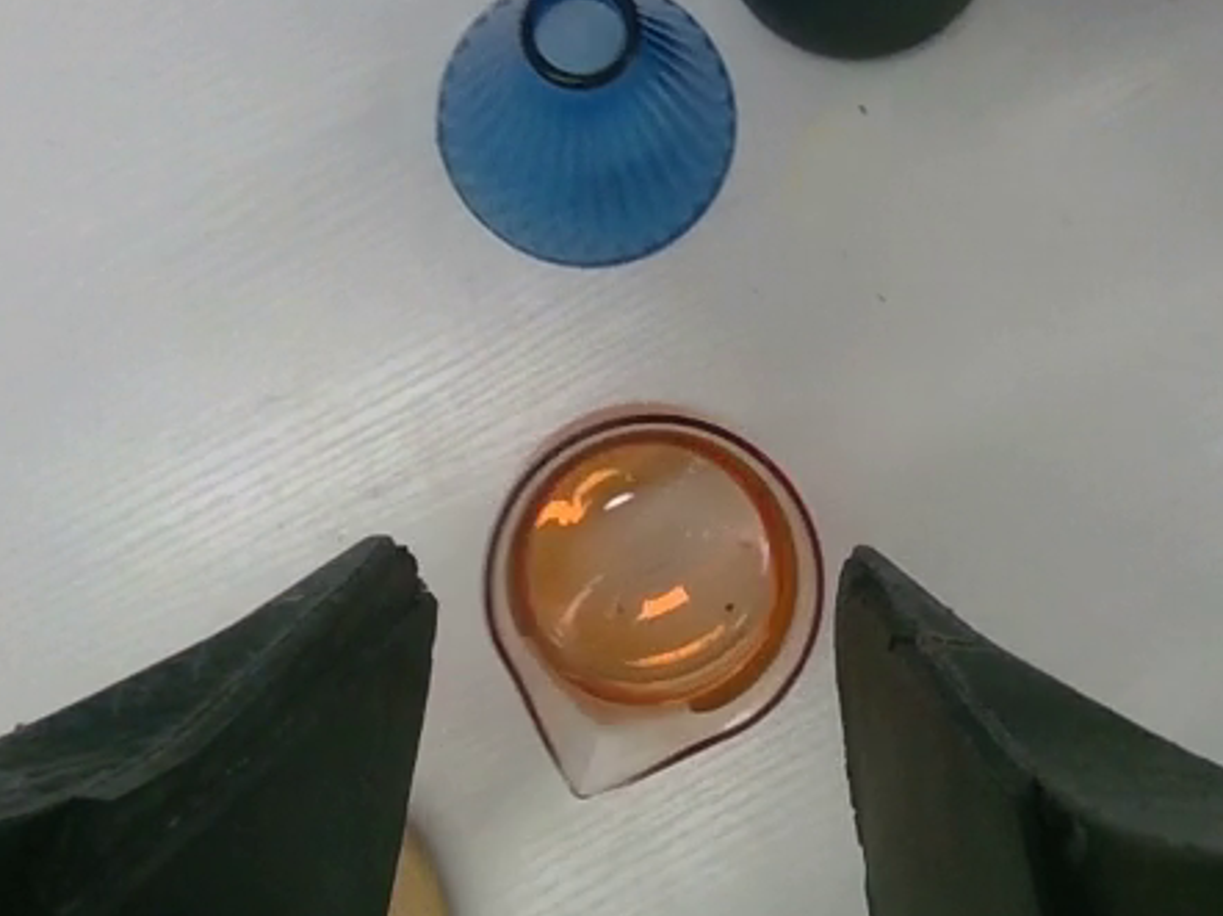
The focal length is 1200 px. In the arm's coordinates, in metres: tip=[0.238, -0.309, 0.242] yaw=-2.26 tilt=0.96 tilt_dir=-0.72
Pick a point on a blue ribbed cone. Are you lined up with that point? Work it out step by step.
Blue ribbed cone: pixel (576, 53)
Going straight down, the gripper lands at: (628, 530)
Error right in the picture: about -0.014 m
Error up in the picture: about 0.124 m
Picture right, in the arm's axes = (cos(yaw), sin(yaw)) = (cos(-2.26), sin(-2.26)) = (-0.636, -0.772)
Picture up, in the arm's axes = (-sin(yaw), cos(yaw)) = (0.772, -0.636)
Move = error right * picture right + error up * picture up = -0.014 * (-0.636, -0.772) + 0.124 * (0.772, -0.636) = (0.105, -0.068) m
Goal = tip + move = (0.238, -0.309) + (0.105, -0.068) = (0.343, -0.377) m
Length of the move = sqrt(0.105^2 + (-0.068)^2) = 0.125 m
Lined up (within 0.02 m)? 0.125 >= 0.02, so no
